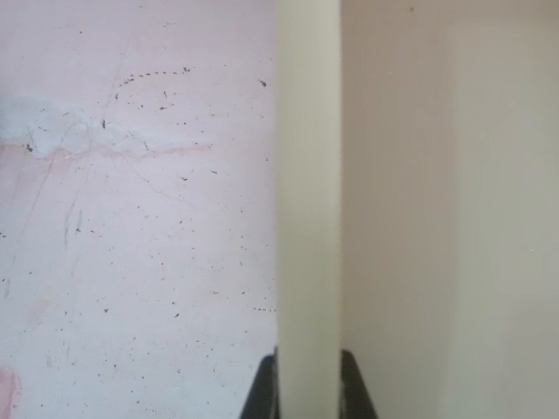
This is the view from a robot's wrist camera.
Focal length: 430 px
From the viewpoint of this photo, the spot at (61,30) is 14 inches away.
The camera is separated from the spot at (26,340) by 13 inches.
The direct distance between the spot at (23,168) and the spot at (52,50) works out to 4 inches.
